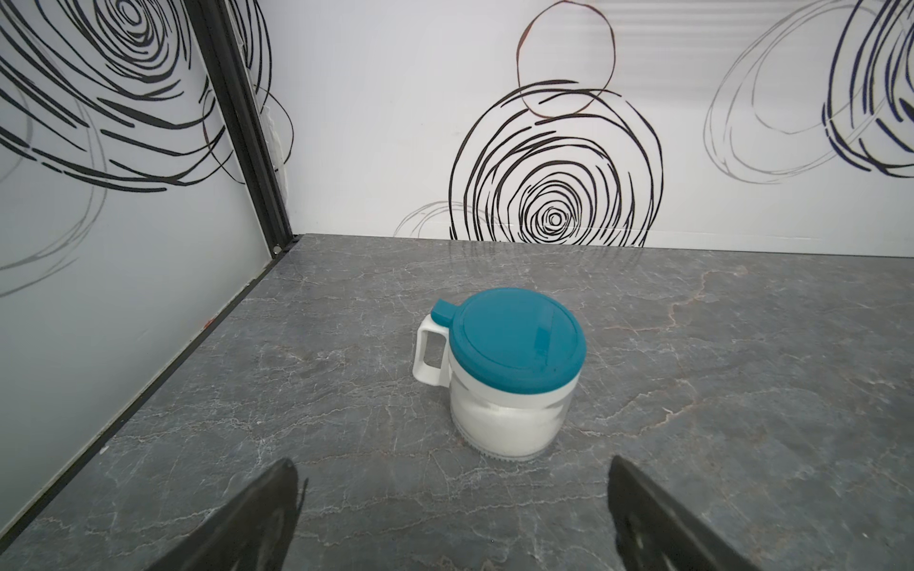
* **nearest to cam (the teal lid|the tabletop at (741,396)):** teal lid
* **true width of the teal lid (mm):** 83
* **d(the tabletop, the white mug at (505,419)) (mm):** 216
